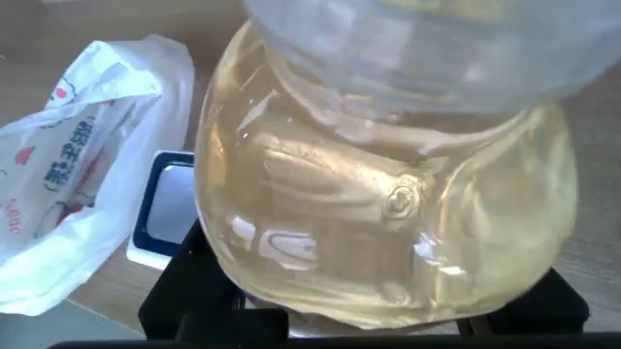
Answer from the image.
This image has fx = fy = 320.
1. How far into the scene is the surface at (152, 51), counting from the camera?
The depth is 0.377 metres.
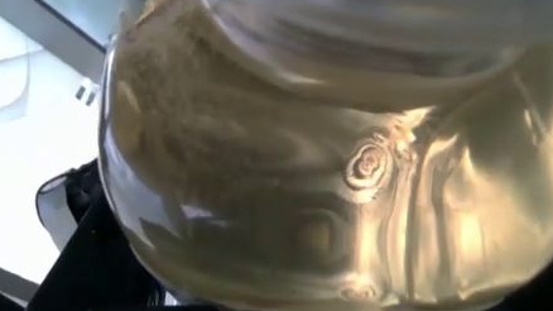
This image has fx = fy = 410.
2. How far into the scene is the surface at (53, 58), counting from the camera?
The depth is 0.989 metres.
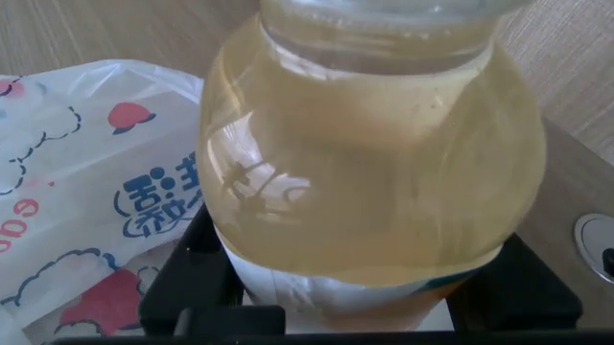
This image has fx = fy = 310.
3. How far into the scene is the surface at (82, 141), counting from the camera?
The depth is 0.200 metres.
